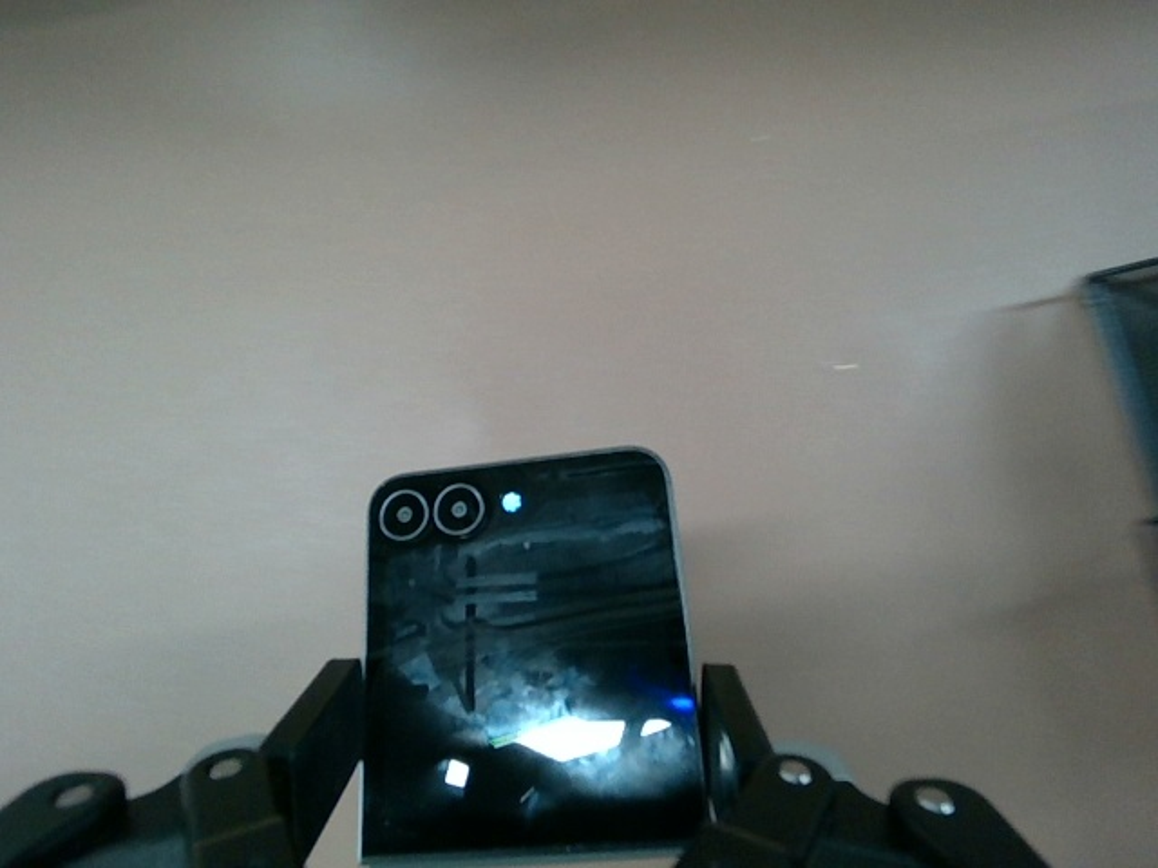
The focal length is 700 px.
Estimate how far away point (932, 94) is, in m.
0.392
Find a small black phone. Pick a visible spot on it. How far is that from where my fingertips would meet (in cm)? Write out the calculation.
Where the fingertips would meet: at (537, 691), depth ≈ 16.4 cm
Small black phone: at (532, 727), depth ≈ 14.3 cm
Ahead = object depth - fingertip depth = 14.3 - 16.4 = -2.1 cm
Right of the fingertips ≈ 0.0 cm
Down from the fingertips ≈ 0.0 cm
Straight-line distance = sqrt(ahead^2 + right^2 + down^2) = sqrt((-2.1)^2 + 0.0^2 + 0.0^2) = 2.1 cm
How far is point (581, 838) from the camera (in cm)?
13.5
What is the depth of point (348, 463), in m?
0.339
